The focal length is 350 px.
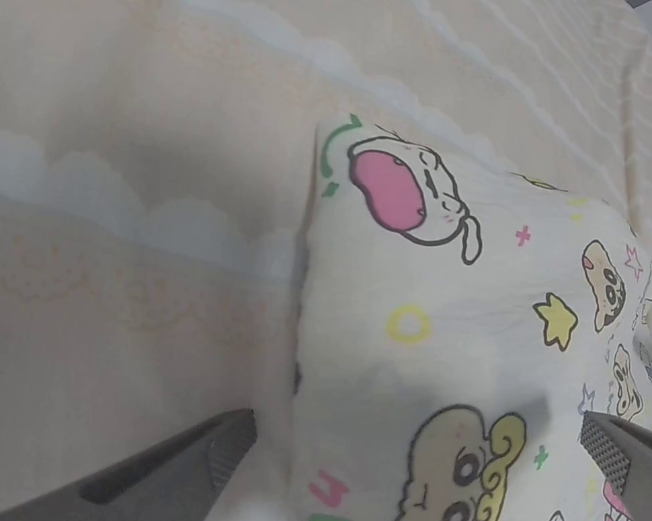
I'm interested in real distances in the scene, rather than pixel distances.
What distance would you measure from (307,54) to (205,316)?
95 mm

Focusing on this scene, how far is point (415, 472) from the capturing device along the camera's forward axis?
0.070 metres

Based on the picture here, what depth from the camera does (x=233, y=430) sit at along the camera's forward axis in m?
0.079

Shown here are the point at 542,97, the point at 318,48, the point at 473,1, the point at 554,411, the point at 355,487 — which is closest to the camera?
the point at 355,487

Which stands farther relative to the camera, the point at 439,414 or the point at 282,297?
the point at 282,297

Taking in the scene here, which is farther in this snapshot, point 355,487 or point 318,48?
point 318,48

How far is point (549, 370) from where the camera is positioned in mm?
95

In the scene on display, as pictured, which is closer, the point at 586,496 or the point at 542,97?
the point at 586,496

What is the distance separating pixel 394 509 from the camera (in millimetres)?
68

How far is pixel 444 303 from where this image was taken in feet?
0.281

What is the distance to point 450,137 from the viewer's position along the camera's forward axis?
14.9 centimetres

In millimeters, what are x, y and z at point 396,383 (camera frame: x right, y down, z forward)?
(15, 28, 75)

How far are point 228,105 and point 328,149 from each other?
0.109 ft

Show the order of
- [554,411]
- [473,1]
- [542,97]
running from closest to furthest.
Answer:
1. [554,411]
2. [473,1]
3. [542,97]

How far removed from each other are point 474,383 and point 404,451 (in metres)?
0.026

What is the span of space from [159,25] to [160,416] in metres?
0.107

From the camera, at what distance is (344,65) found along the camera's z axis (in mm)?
125

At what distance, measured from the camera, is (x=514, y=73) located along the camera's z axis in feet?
0.668

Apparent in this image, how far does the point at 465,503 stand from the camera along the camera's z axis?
72 millimetres

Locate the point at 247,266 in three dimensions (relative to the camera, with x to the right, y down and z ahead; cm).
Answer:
(-2.1, 0.2, 9.6)

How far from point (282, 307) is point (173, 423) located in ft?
0.134

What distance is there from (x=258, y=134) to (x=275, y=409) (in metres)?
0.078

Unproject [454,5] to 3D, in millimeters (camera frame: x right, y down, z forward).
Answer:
(74, -164, 180)
